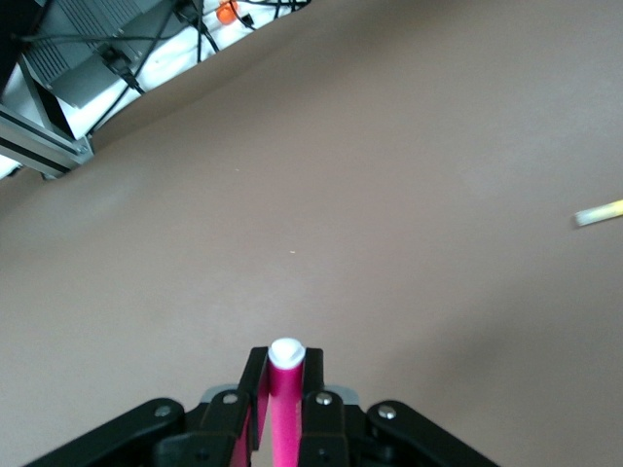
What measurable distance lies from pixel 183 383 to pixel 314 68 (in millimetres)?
437

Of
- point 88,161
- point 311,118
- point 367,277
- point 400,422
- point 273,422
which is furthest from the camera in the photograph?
point 88,161

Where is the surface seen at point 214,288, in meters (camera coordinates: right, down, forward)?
(-0.123, 0.066, 0.467)

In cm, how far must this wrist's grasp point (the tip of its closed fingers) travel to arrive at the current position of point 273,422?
2.4

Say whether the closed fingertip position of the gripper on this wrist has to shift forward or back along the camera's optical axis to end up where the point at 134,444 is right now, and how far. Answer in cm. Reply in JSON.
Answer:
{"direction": "back", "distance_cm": 6.7}

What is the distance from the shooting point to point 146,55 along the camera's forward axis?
1.734ft

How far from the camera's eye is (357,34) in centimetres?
50.7

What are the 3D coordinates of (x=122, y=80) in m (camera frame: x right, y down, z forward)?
(-0.287, -0.232, 0.559)

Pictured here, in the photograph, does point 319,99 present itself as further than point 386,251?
Yes

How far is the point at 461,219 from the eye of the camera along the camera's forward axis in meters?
0.437

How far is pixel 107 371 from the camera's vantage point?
1.534ft

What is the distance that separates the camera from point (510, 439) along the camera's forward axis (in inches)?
15.12

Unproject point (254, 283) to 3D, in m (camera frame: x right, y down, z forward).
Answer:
(-0.072, 0.059, 0.460)

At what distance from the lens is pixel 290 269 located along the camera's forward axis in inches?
17.97

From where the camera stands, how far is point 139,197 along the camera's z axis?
50.7 centimetres

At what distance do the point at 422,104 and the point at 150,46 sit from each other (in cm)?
38.2

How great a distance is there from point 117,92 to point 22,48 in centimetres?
12.3

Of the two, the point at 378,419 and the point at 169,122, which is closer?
the point at 378,419

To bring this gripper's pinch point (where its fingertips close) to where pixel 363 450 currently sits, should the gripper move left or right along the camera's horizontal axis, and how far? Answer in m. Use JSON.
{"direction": "right", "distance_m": 0.025}

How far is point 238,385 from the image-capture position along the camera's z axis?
0.130m

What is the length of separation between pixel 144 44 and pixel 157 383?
46.0cm

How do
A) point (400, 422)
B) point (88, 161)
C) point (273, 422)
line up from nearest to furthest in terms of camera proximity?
point (400, 422), point (273, 422), point (88, 161)

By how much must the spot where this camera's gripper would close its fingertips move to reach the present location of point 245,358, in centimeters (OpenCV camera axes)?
(-7.0, 8.6, 28.0)

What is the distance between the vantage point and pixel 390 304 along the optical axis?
43.0 cm

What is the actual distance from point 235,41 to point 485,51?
34.2 cm

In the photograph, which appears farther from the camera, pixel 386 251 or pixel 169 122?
pixel 169 122

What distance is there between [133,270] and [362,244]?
0.297 meters
